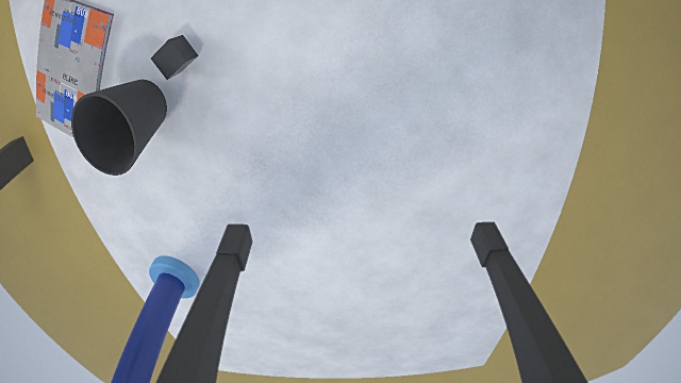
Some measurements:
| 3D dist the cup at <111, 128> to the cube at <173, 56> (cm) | 12 |
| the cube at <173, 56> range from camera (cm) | 25 |
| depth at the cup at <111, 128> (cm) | 28 |
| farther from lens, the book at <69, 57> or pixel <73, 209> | pixel <73, 209> |
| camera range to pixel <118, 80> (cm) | 29 |
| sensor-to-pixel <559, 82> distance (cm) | 28 |
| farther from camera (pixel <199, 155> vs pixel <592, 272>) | pixel <592, 272> |
